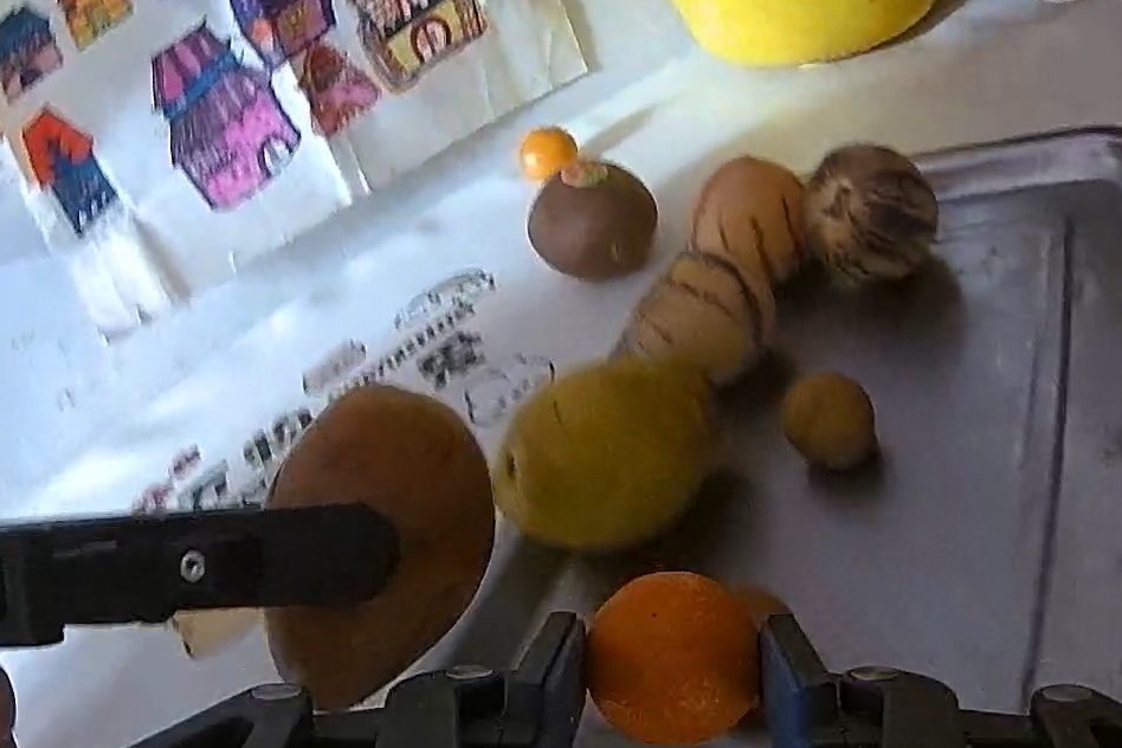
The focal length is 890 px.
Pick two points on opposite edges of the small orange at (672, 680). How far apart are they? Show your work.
Actual span ~ 2.9 cm
Opposite edges: (672, 572), (672, 745)
Apparent span = 745 - 572 = 173 px
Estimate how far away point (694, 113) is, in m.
0.517
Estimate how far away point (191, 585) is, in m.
0.132
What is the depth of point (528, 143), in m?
0.506
